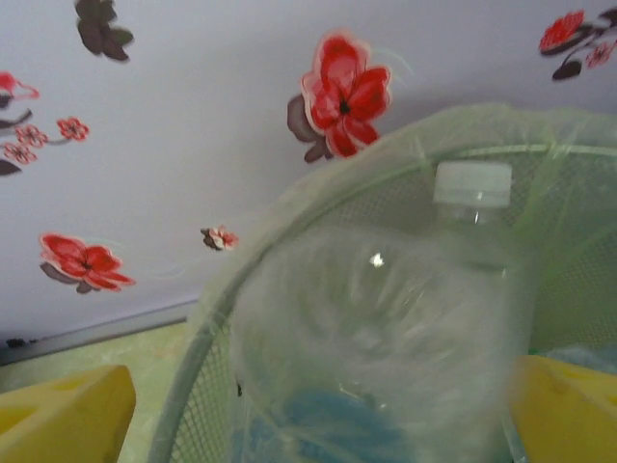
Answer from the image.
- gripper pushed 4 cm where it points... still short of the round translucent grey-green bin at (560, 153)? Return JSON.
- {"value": true}
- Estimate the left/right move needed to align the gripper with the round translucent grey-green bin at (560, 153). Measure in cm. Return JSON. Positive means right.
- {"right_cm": 10.4}
